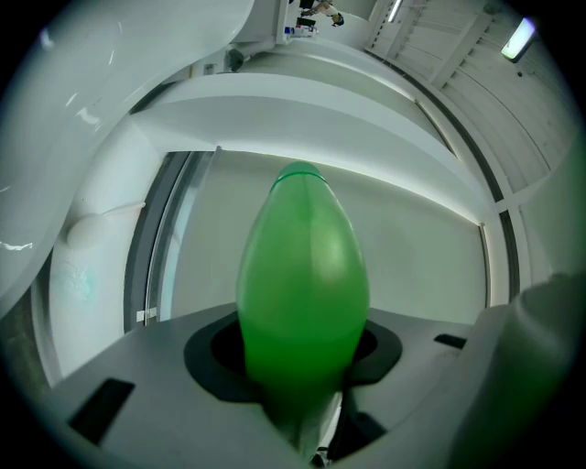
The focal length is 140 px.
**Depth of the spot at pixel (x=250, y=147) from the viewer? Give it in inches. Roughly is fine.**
Approximately 16 in.

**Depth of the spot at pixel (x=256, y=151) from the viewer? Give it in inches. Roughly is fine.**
Approximately 16 in.

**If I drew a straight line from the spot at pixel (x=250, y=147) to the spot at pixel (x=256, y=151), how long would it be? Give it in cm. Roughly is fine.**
Around 3 cm.

